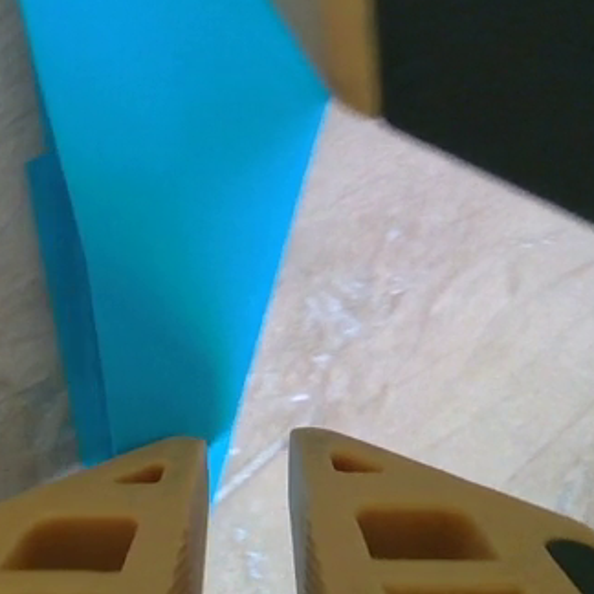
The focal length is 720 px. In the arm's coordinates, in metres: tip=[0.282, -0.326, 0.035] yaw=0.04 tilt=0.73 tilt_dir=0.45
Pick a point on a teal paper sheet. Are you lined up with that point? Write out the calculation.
Teal paper sheet: pixel (180, 96)
Where the gripper would land if it went straight down: (203, 435)
Gap right in the picture ≈ -0.003 m
Gap up in the picture ≈ 0.047 m
Picture right, in the arm's axes = (cos(yaw), sin(yaw)) = (cos(0.04), sin(0.04)) = (0.999, 0.040)
Picture up, in the arm's axes = (-sin(yaw), cos(yaw)) = (-0.040, 0.999)
Move = gap right × picture right + gap up × picture up = -0.003 × (0.999, 0.040) + 0.047 × (-0.040, 0.999) = (-0.005, 0.047) m
New position = tip + move = (0.282, -0.326) + (-0.005, 0.047) = (0.277, -0.279) m
Length of the move = √((-0.005)² + 0.047²) = 0.047 m
Lined up (within 0.02 m)? 0.047 ≥ 0.02, so no
